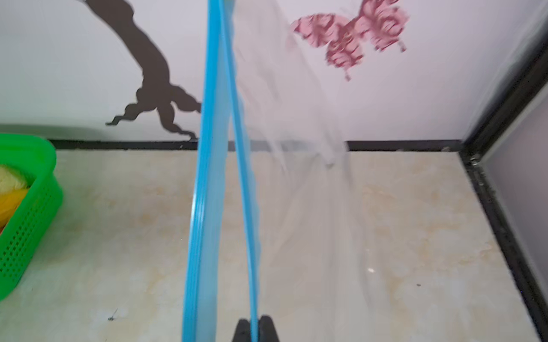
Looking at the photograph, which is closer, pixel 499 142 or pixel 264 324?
pixel 264 324

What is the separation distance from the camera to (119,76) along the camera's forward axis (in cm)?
50.1

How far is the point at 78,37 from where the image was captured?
0.446 metres

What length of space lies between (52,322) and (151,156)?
29.3 cm

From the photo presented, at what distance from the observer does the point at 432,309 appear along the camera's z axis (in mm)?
408

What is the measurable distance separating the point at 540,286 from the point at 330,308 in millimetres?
325

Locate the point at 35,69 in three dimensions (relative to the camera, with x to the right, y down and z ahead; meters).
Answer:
(-0.429, -0.170, 0.486)

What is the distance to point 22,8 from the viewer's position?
0.409 m

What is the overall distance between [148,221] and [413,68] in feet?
1.669

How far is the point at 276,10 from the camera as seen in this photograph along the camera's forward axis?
426 millimetres

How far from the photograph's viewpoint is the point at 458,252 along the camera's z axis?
453 mm

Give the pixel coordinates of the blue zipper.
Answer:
(211, 146)

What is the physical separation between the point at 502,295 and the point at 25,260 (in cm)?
69.7

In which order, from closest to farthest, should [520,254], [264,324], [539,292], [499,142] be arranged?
[264,324]
[539,292]
[520,254]
[499,142]

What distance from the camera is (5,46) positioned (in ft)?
1.483

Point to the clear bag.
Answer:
(299, 124)

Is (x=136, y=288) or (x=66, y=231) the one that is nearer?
(x=136, y=288)

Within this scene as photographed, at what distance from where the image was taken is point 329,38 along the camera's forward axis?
460mm

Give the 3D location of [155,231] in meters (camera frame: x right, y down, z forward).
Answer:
(-0.200, 0.094, 0.471)
